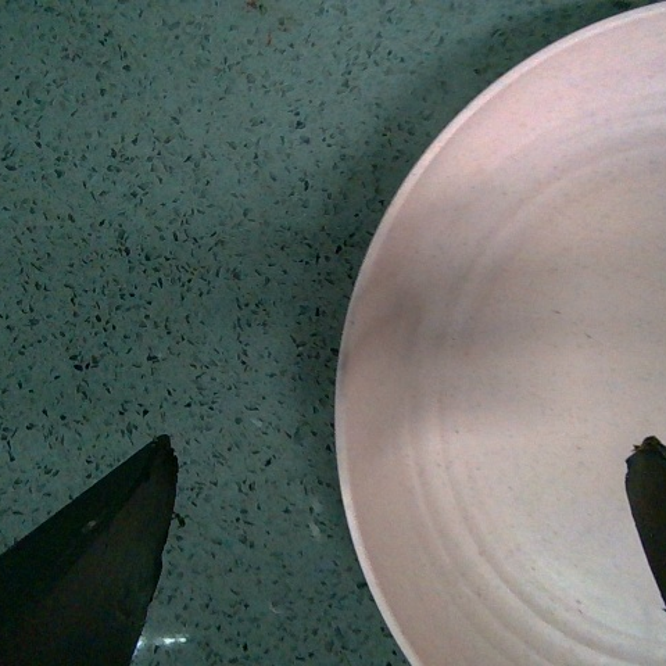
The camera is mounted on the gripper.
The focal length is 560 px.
Which way must you shift to be aligned with the plate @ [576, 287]: left or right?
Answer: right
Determine the axial distance between the fingertips and the plate. In centimeters, please.
Answer: about 7.3 centimetres
